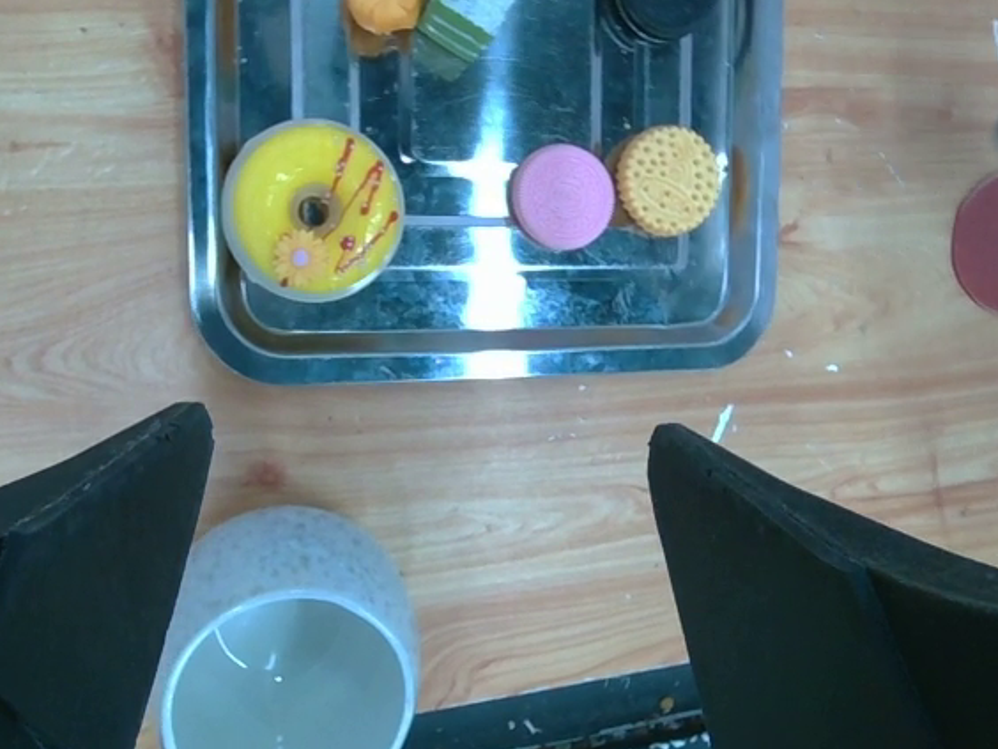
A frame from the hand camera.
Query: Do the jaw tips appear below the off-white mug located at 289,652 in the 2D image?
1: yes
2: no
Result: 2
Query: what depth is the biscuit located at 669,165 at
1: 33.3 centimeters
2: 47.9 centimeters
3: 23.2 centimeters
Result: 1
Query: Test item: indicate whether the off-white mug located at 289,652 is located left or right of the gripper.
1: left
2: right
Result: 1
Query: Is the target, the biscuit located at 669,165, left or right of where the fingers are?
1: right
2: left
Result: 1
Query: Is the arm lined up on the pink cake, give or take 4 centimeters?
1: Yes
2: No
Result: 2
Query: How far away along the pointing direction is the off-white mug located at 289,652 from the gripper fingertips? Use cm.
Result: 2.1 centimeters
